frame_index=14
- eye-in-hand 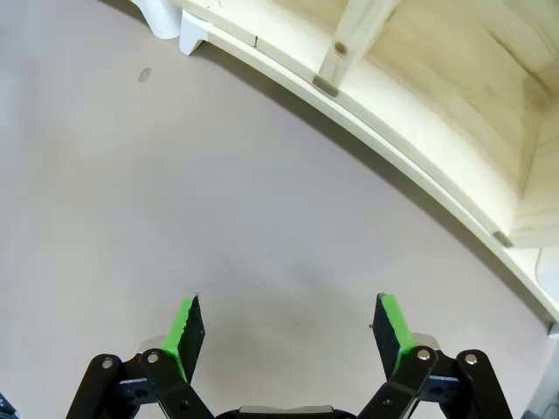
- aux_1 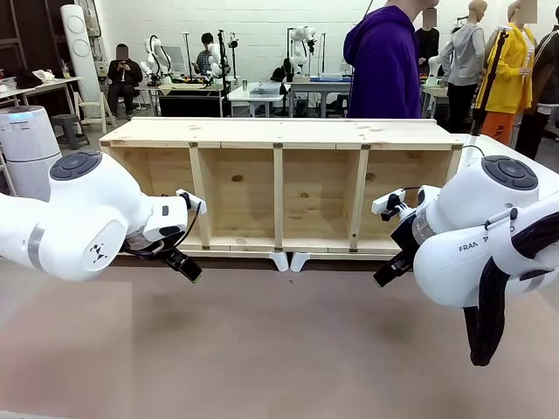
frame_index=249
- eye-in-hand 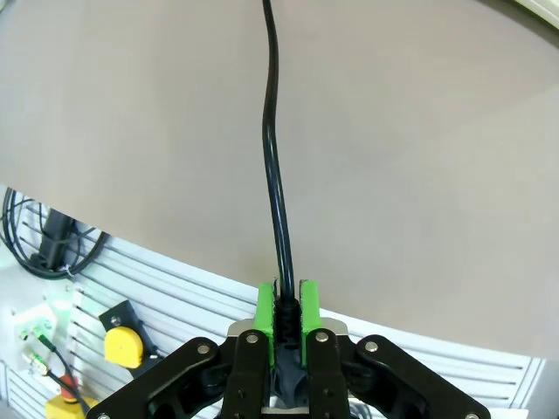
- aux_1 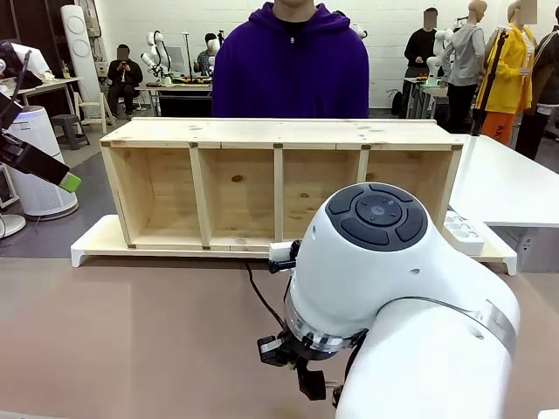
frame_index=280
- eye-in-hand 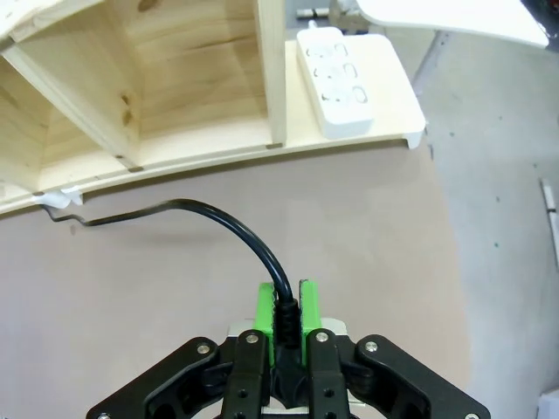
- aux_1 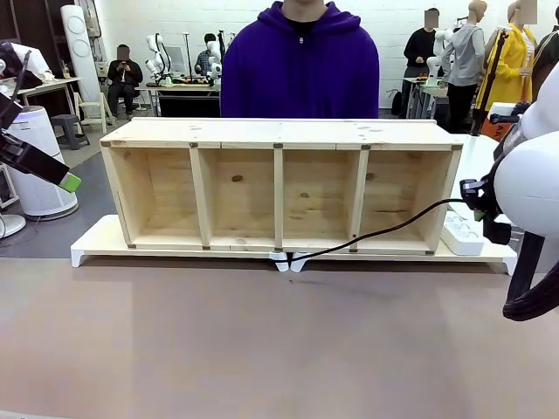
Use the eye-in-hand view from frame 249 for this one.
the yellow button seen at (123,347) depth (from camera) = 38.8 cm.
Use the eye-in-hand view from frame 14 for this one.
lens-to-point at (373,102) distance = 20.9 cm.
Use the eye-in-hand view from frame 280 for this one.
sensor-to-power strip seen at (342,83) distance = 39.0 cm.
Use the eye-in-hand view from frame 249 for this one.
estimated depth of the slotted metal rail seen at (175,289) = 41.8 cm.
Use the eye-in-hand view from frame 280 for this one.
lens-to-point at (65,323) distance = 40.4 cm.
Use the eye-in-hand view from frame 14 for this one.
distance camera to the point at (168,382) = 8.1 cm.
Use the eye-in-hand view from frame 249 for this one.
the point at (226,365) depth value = 9.8 cm.
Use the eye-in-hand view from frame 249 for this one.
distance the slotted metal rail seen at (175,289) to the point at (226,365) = 34.8 cm.
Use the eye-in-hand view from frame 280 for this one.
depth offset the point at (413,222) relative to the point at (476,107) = -105.6 cm.
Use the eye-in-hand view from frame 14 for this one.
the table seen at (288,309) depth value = 24.7 cm.
